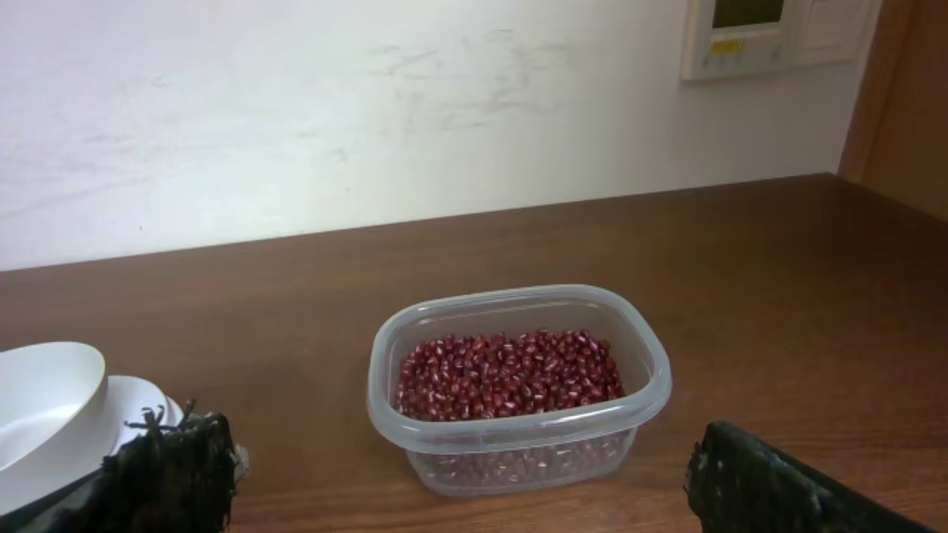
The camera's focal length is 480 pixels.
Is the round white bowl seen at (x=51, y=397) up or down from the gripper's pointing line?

down

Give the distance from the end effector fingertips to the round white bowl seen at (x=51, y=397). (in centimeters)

~33.4cm

